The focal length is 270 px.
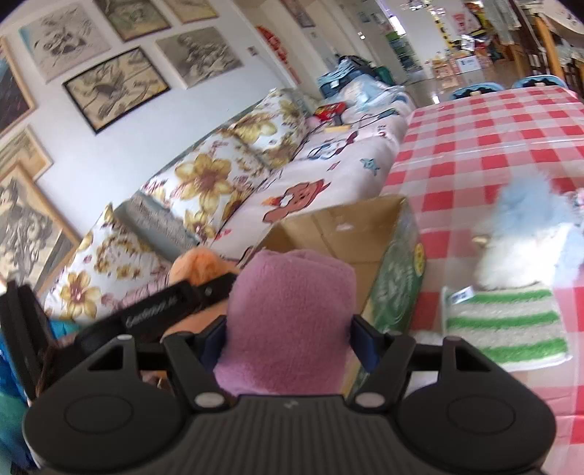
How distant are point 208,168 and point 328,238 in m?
0.857

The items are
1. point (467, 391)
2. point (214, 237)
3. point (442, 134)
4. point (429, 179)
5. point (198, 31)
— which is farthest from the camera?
point (198, 31)

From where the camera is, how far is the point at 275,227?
1.318ft

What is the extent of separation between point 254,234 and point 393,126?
0.785m

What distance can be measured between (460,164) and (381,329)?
0.395 meters

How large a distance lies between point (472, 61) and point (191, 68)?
338.5 cm

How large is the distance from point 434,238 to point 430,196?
108mm

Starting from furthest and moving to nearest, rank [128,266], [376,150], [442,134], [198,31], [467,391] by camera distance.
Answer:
1. [198,31]
2. [376,150]
3. [128,266]
4. [442,134]
5. [467,391]

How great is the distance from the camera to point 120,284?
783 mm

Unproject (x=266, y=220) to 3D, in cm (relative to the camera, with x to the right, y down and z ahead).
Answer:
(-8.5, -12.7, 96.2)

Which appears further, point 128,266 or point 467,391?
point 128,266

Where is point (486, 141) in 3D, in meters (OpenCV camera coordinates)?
(0.401, -0.236, 0.416)

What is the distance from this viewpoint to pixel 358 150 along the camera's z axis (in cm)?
96.3

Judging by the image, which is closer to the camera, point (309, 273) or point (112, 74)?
point (309, 273)

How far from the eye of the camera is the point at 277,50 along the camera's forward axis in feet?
7.141

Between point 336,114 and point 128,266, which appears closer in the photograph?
point 128,266

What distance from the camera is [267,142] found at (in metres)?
1.296

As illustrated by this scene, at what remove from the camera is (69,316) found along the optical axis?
0.639 m

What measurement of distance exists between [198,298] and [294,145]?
4.524ft

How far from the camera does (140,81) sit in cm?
107.9

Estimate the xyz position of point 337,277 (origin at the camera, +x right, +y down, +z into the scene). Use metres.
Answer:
(0.021, 0.009, 0.121)

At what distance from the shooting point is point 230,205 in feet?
3.603

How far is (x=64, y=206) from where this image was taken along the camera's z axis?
2.810 feet
